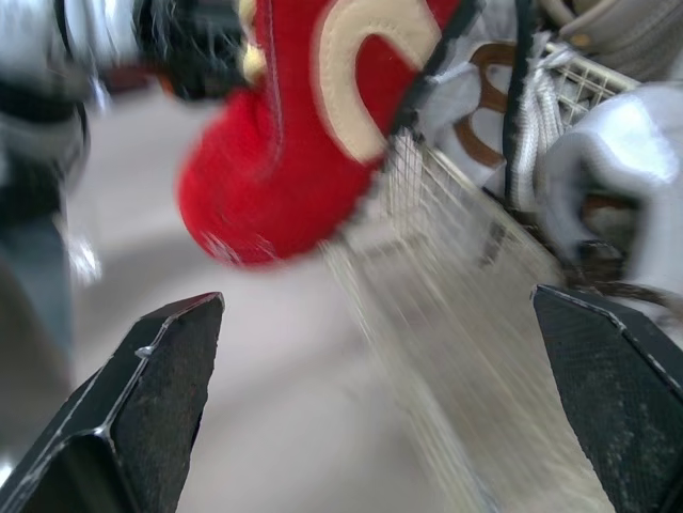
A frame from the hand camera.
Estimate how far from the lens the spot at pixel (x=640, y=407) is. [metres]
Somewhere near 0.066 metres.
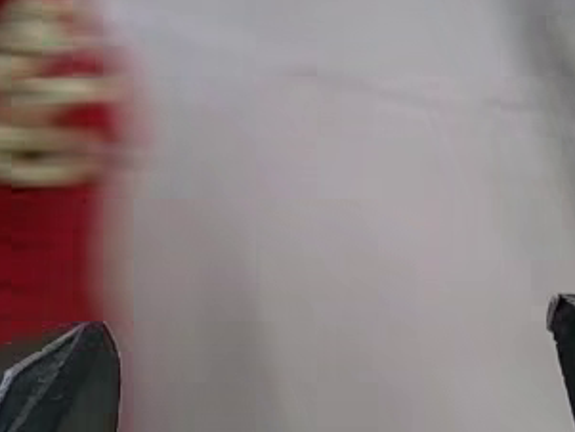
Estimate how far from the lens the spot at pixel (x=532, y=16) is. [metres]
Somewhere near 0.406 metres.
